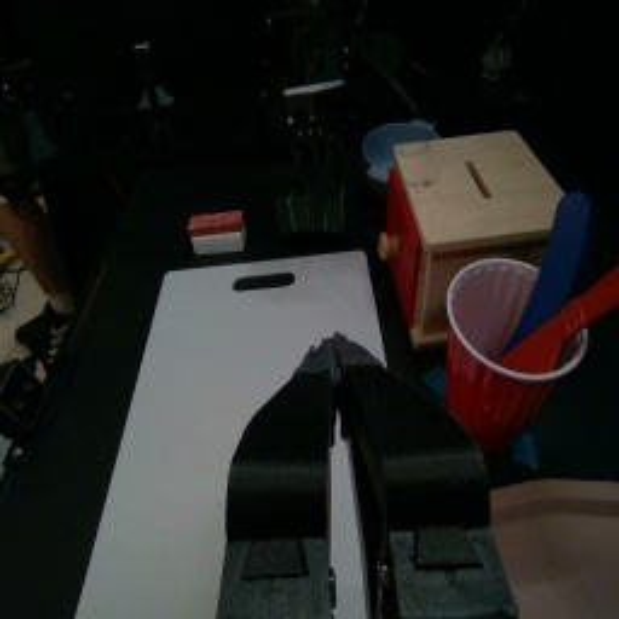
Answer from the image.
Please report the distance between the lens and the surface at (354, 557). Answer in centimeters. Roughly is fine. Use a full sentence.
The depth of the surface at (354, 557) is 31 cm.
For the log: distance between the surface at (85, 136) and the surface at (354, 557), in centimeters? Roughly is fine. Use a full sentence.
The surface at (85, 136) and the surface at (354, 557) are 86 cm apart.
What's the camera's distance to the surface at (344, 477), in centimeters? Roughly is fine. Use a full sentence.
In this image, the depth of the surface at (344, 477) is roughly 35 cm.
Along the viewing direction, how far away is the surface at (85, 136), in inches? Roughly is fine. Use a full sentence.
The camera is separated from the surface at (85, 136) by 32 in.
